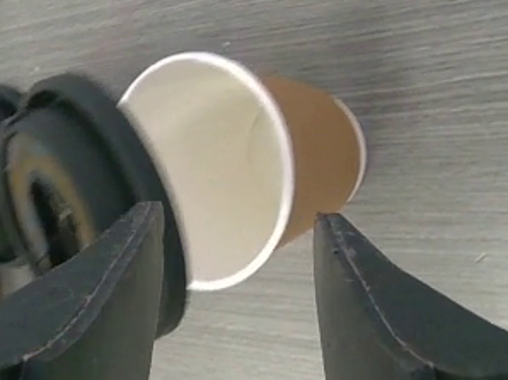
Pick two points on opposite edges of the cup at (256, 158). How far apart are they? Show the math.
True size ≈ 7.1 cm
Opposite edges: (217, 55), (288, 241)
Size in the image = √((288 − 217)² + (241 − 55)²) = 199 px
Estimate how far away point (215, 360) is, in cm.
36.7
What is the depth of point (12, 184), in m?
0.21
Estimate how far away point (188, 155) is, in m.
0.30
